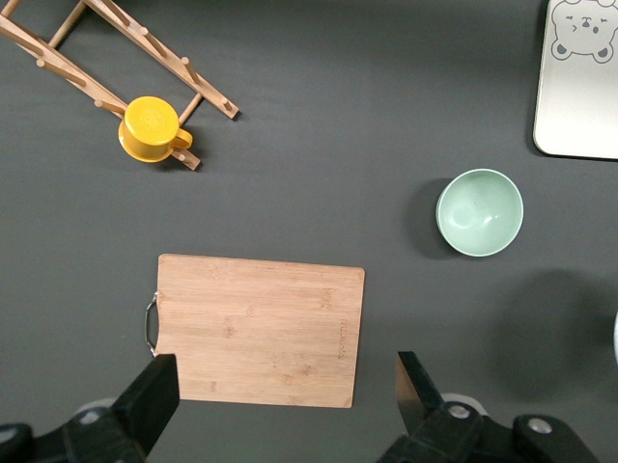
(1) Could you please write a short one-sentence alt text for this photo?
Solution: A wooden cutting board, a pale green bowl and a yellow mug on a wooden rack sit on a dark grey surface.
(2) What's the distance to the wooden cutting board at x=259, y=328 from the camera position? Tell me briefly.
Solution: Looks like 0.61 metres.
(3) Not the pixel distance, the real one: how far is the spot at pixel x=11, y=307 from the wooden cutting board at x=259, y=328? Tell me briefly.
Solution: Estimated: 0.40 metres.
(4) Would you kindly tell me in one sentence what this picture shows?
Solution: The picture shows a dark grey surface seen from above, with a wooden cutting board near two black gripper fingers, a light green bowl, a yellow mug by a wooden peg rack, and part of a pale item with a bear drawing.
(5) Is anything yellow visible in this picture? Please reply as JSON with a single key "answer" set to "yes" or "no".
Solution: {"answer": "yes"}
